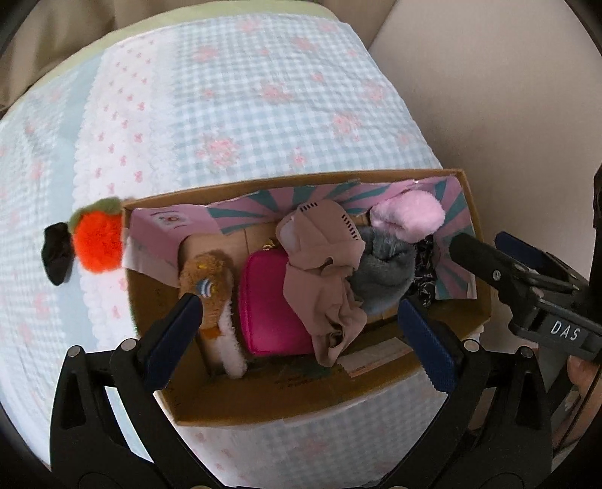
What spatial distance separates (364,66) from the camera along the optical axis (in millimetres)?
334

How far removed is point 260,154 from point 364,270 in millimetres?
177

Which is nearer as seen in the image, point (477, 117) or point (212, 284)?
point (212, 284)

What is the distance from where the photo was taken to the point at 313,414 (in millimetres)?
120

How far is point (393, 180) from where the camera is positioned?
0.591 ft

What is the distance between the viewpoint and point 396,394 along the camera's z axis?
0.791 ft

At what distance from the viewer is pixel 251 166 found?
260mm

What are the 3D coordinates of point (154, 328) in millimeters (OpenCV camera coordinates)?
(-57, 37, 73)

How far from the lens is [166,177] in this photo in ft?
0.786

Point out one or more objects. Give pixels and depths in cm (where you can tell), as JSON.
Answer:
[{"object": "pink pouch", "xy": [271, 301], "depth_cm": 19.9}, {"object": "cardboard box", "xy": [263, 398], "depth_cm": 14.4}, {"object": "bed", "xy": [240, 112], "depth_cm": 27.0}, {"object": "orange plush", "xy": [98, 240]}]

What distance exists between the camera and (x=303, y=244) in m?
0.184

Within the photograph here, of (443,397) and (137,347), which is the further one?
(443,397)

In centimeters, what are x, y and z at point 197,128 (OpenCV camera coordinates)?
(-13.1, -13.4, 25.6)

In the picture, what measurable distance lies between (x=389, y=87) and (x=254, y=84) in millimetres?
236

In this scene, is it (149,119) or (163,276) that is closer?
(163,276)

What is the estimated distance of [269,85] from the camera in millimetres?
286

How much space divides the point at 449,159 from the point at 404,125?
0.196m
